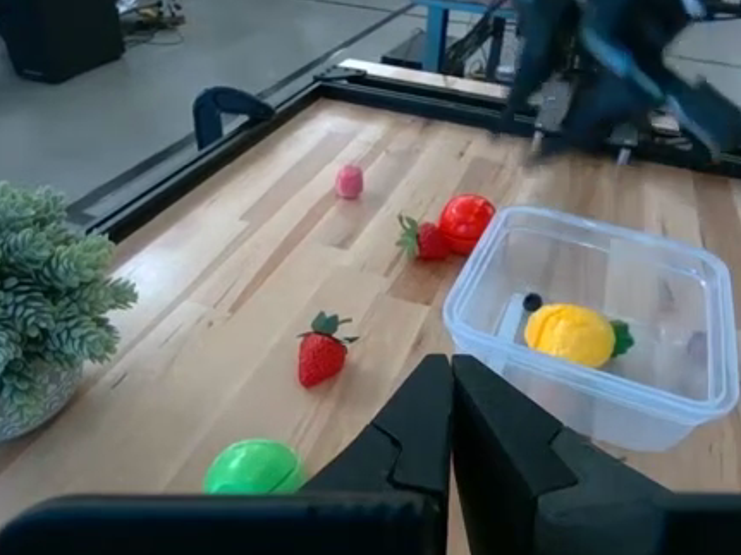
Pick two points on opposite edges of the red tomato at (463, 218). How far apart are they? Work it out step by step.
Actual size ~ 4.9 cm
Endpoints: (449, 243), (478, 196)
Size in the image = sqrt((478 - 449)**2 + (243 - 196)**2) = 55 px
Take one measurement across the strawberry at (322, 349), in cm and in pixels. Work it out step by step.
Actual size ~ 5.3 cm
Endpoints: (304, 386), (338, 318)
Size in the image = sqrt((338 - 304)**2 + (386 - 318)**2) = 76 px
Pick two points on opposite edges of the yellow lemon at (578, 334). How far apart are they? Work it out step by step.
Actual size ~ 7.3 cm
Endpoints: (530, 319), (627, 350)
Size in the image = sqrt((627 - 530)**2 + (350 - 319)**2) = 102 px
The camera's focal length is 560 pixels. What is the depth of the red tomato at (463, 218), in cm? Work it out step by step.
Distance from the camera = focal length * actual size / size in the image = 560 * 4.9 / 55 = 49.9 cm
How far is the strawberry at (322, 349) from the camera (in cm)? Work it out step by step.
Distance from the camera = focal length * actual size / size in the image = 560 * 5.3 / 76 = 39.1 cm
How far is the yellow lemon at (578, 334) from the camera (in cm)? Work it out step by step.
Distance from the camera = focal length * actual size / size in the image = 560 * 7.3 / 102 = 40.1 cm
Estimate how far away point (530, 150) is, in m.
0.690
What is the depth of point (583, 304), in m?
0.461
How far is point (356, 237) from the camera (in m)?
0.512
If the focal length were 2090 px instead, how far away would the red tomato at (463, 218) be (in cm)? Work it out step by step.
Distance from the camera = focal length * actual size / size in the image = 2090 * 4.9 / 55 = 186.2 cm
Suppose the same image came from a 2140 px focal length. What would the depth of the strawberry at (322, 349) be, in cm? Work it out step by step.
Distance from the camera = focal length * actual size / size in the image = 2140 * 5.3 / 76 = 149.2 cm
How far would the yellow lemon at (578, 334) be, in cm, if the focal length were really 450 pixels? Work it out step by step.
Distance from the camera = focal length * actual size / size in the image = 450 * 7.3 / 102 = 32.2 cm
